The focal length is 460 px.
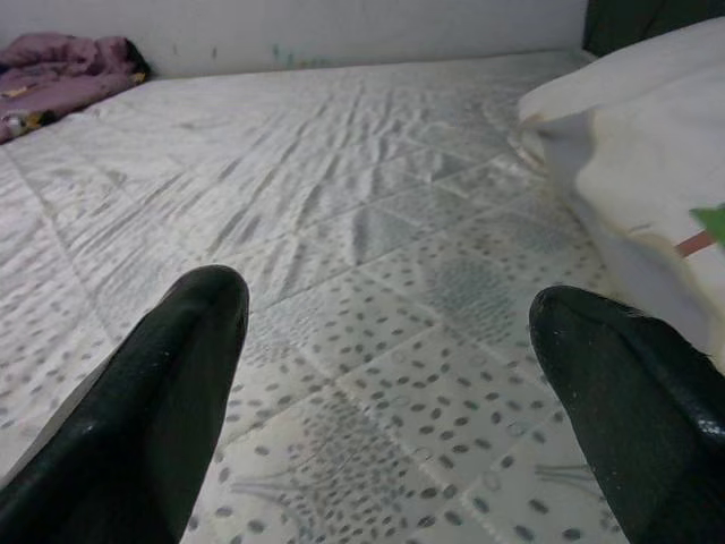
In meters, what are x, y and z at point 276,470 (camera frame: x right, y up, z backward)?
(-0.047, -0.108, -0.245)

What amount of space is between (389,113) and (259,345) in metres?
0.637

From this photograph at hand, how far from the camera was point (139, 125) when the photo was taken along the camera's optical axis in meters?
0.929

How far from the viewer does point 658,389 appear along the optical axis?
6.4 cm

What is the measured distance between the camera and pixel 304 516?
0.224 meters

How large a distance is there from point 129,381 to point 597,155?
1.273 feet

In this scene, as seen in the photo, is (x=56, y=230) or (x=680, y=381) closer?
(x=680, y=381)

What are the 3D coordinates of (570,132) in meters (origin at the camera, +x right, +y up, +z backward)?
(0.193, 0.129, -0.430)

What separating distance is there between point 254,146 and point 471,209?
40.3 cm

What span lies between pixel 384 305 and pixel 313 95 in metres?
0.804

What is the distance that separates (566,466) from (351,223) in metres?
0.314

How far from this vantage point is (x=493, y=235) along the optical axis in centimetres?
45.1

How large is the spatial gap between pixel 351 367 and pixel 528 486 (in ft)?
0.415

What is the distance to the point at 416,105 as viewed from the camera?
88.7 cm

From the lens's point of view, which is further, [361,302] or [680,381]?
[361,302]

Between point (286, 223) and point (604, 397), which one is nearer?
point (604, 397)

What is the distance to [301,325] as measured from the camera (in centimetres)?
34.5

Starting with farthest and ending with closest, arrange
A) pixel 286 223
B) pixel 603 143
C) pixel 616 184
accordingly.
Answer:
pixel 286 223 > pixel 603 143 > pixel 616 184

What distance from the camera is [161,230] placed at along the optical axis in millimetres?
506

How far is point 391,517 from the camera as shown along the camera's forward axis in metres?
0.221

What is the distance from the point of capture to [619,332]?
0.073 m

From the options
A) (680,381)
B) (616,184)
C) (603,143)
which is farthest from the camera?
(603,143)

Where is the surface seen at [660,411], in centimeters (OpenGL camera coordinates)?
(4.1, -2.0, -6.3)
